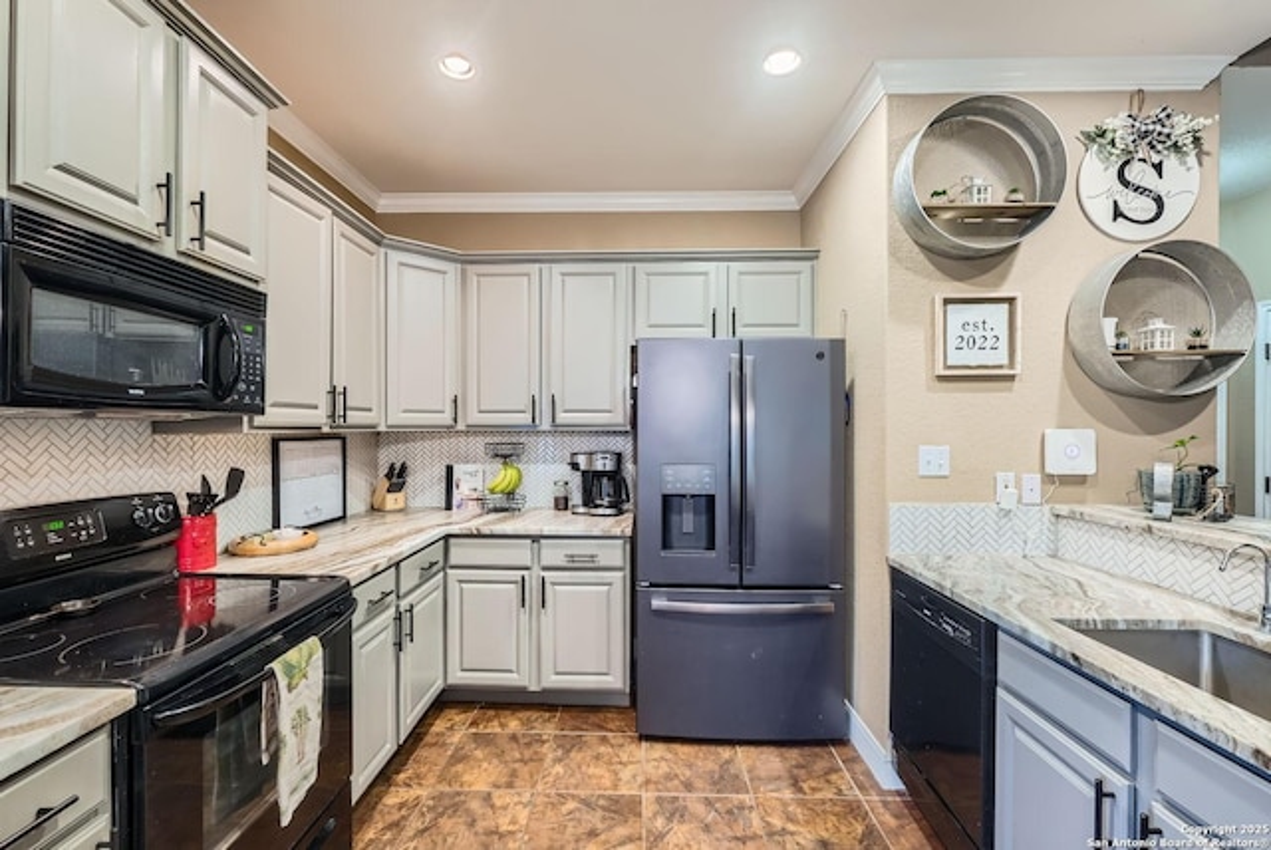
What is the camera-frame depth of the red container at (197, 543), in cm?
183.3
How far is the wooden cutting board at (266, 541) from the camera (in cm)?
208.8
